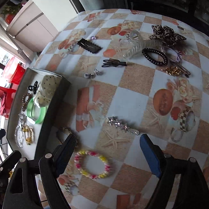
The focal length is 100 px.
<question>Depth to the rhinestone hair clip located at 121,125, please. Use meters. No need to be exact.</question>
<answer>0.18m</answer>
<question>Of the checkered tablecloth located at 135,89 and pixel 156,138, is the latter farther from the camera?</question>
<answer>no</answer>
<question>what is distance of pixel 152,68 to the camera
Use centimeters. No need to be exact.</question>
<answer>18cm</answer>
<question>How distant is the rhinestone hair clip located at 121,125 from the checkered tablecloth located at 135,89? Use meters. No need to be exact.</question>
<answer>0.07m</answer>
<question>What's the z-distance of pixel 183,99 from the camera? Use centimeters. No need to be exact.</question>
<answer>15cm</answer>
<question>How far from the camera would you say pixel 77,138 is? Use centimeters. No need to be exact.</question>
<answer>19cm</answer>
